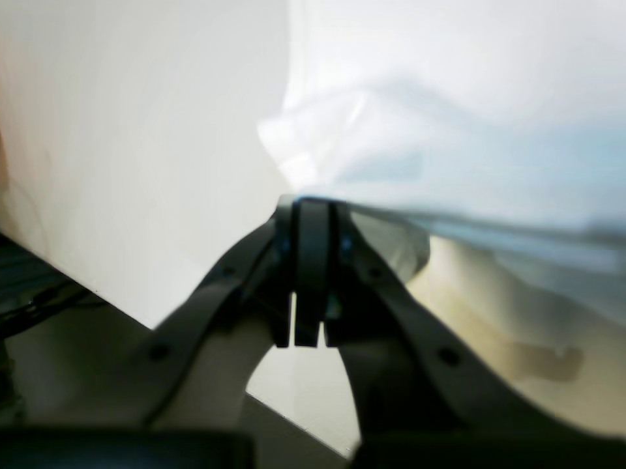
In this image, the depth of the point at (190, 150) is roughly twenty-three centimetres.
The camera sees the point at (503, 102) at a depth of fourteen centimetres.
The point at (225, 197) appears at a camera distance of twenty-three centimetres.
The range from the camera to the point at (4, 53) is thirty-four centimetres.
